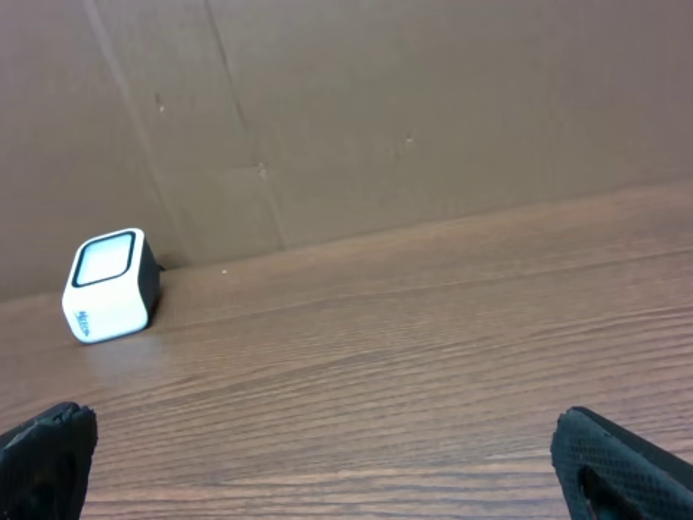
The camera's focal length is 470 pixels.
<question>Compute the depth of the spot at pixel 657,468 in camera coordinates.</question>
<answer>Roughly 69 mm</answer>
<question>Compute the depth of the spot at pixel 107,210 in camera coordinates.</question>
<answer>Roughly 655 mm</answer>
<question>Compute the depth of the spot at pixel 504,142 in camera coordinates.</question>
<answer>Roughly 575 mm</answer>
